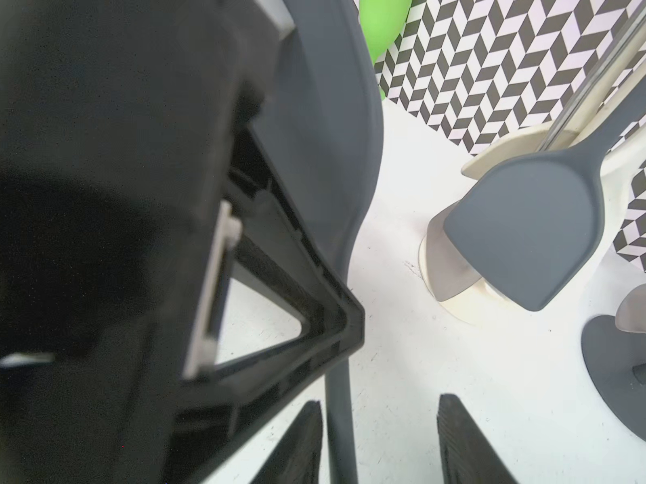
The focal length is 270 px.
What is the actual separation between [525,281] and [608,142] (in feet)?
0.28

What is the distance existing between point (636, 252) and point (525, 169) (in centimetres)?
40.2

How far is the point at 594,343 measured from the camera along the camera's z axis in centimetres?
29.2

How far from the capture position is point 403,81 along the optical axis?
1.583 ft

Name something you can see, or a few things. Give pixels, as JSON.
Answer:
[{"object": "handle", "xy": [339, 439]}]

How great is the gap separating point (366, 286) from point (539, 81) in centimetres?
36.0

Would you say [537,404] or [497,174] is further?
[537,404]

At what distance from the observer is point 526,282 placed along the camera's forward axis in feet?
0.55

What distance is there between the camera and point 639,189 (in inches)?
12.86

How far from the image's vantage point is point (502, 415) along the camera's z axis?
235 millimetres

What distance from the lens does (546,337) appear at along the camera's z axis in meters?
0.29

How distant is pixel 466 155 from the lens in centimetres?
45.8

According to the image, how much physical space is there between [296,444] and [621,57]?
0.23 m

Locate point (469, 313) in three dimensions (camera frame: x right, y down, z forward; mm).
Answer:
(167, 75, 289)

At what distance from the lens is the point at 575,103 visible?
152 mm

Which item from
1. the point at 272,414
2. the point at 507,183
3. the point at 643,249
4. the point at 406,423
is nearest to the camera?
the point at 272,414

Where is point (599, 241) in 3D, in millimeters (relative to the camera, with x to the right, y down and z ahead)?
(169, 0, 147)

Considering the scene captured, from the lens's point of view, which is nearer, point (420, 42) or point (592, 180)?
point (592, 180)
